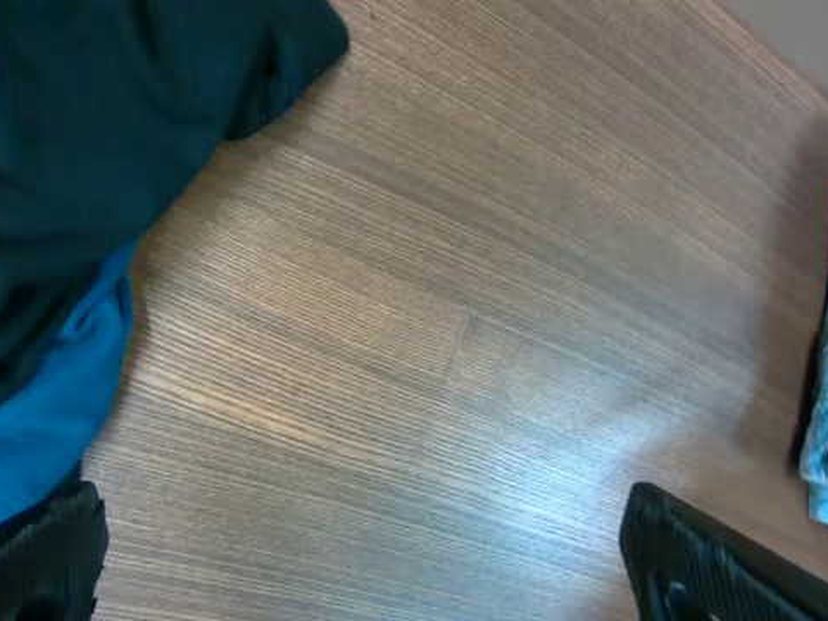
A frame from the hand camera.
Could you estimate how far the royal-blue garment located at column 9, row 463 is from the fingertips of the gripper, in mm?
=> approx. 175 millimeters
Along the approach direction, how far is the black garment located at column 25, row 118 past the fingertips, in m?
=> approx. 0.118 meters
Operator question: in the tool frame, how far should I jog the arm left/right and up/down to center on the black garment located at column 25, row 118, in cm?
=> 11.1 centimeters left, then 5.0 centimeters up
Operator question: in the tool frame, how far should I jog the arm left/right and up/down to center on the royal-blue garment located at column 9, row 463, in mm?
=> 133 millimeters left, then 69 millimeters down
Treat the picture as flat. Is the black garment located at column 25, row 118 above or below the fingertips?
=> above
